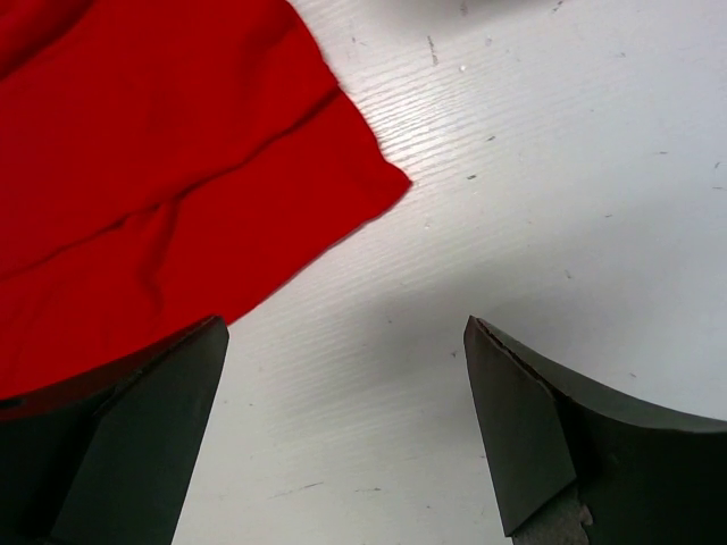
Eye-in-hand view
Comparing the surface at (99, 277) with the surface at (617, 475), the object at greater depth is the surface at (99, 277).
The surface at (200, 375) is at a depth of 5.0 inches.
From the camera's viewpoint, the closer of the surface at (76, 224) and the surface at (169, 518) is the surface at (169, 518).
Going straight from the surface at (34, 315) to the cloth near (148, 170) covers 4.9 inches.
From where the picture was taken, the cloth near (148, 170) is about 10.1 inches away.
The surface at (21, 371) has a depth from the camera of 11.3 inches.
